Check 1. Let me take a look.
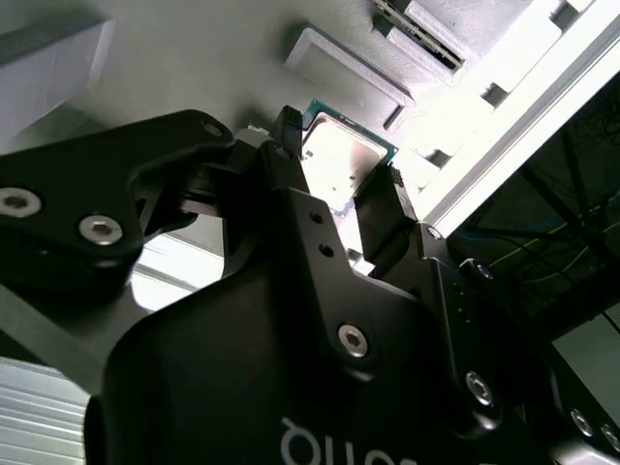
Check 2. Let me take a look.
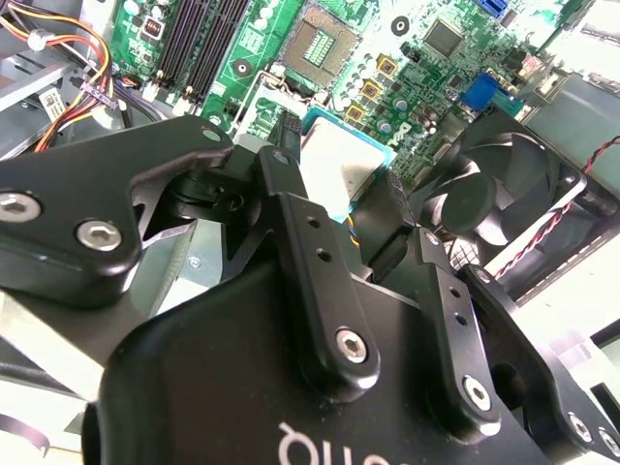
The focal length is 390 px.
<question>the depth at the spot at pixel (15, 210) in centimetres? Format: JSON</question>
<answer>{"value_cm": 6.0}</answer>
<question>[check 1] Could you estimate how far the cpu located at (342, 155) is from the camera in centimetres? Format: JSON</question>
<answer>{"value_cm": 15.0}</answer>
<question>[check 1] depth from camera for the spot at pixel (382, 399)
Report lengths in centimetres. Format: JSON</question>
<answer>{"value_cm": 6.9}</answer>
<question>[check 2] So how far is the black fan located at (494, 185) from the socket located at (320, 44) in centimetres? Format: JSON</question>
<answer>{"value_cm": 14.0}</answer>
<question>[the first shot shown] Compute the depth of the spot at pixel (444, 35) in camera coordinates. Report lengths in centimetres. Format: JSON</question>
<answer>{"value_cm": 13.9}</answer>
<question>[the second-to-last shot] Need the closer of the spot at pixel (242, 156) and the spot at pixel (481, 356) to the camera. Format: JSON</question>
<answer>{"value": "spot at pixel (481, 356)"}</answer>
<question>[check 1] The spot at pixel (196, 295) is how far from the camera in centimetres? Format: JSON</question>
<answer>{"value_cm": 7.1}</answer>
